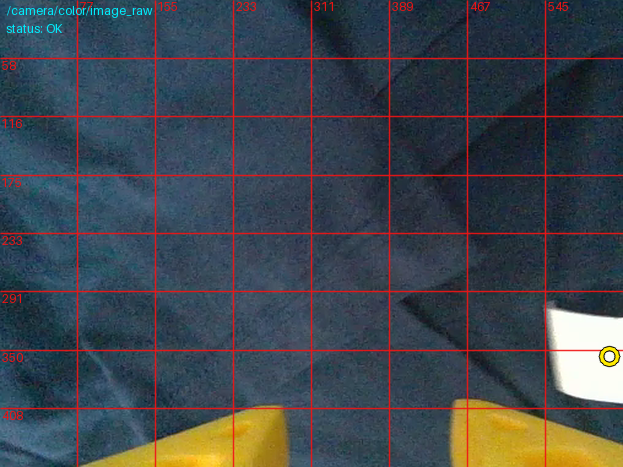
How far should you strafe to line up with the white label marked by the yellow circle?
right 6.4 cm
